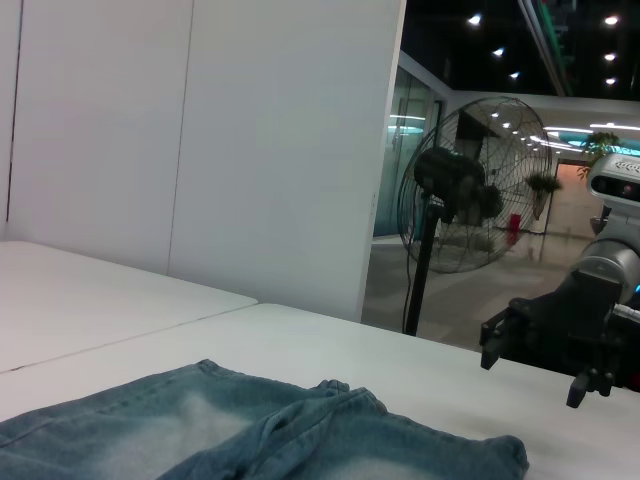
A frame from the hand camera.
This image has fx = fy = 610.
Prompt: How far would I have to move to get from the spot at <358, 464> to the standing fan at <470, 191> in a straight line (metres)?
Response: About 1.468 metres.

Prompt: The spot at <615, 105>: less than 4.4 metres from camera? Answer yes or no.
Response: No.

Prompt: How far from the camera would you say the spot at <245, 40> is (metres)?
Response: About 1.067 metres.

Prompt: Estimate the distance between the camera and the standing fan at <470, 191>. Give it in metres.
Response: About 1.842 metres.

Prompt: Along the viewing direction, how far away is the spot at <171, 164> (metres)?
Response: About 1.141 metres.

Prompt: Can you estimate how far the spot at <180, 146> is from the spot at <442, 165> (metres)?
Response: About 0.946 metres.

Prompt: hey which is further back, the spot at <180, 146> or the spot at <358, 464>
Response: The spot at <180, 146>.

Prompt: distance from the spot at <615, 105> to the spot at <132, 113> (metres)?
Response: About 5.970 metres.

